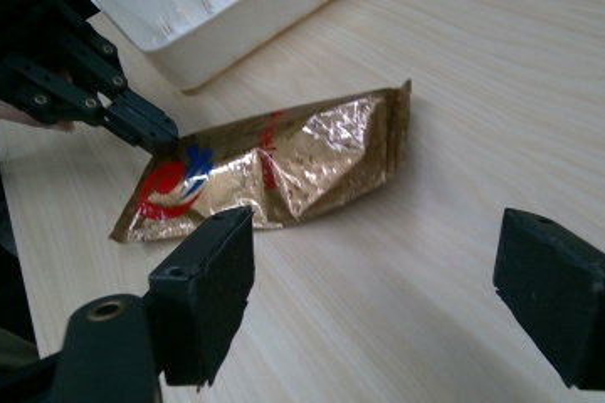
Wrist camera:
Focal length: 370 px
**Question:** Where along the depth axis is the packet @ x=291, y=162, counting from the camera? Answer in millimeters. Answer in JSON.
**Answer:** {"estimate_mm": 217}

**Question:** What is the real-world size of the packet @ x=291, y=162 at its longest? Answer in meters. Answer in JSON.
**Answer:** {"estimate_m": 0.188}

